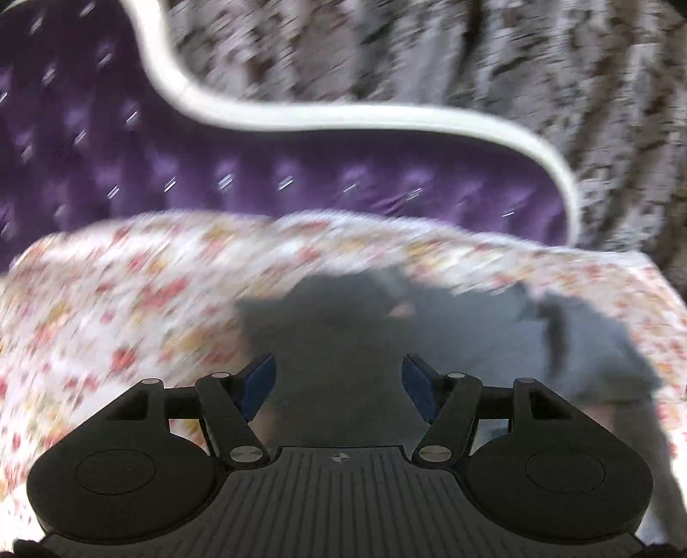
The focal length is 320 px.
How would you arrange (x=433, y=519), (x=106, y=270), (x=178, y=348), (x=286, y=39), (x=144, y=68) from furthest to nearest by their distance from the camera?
(x=286, y=39), (x=144, y=68), (x=106, y=270), (x=178, y=348), (x=433, y=519)

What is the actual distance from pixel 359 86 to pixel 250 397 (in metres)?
0.46

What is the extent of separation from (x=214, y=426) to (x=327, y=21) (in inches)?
19.57

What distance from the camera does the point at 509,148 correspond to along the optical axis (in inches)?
17.21

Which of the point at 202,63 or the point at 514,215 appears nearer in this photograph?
the point at 202,63

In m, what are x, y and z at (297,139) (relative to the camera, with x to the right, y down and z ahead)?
(-0.059, -0.210, 0.421)

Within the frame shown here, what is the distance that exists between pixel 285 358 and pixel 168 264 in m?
0.19

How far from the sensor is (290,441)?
0.17 m

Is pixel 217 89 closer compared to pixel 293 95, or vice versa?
pixel 217 89

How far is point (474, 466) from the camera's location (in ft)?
0.18

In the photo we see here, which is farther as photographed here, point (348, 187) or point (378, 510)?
point (348, 187)

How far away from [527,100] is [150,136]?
0.61 meters

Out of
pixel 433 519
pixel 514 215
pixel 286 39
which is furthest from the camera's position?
pixel 514 215

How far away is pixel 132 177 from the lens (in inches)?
15.21

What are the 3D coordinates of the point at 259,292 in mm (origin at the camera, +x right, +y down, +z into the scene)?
(-75, 6, 294)

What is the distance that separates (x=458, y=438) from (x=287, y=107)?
1.547ft

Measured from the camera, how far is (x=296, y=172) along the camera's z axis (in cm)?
43.6

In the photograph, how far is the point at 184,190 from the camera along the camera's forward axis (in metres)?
0.42

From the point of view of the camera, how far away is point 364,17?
0.34 m

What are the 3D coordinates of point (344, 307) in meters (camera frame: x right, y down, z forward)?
(0.004, 0.018, 0.276)

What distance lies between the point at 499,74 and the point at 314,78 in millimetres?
320

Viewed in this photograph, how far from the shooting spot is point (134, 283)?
0.28 metres

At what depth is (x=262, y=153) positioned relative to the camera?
42.3 centimetres
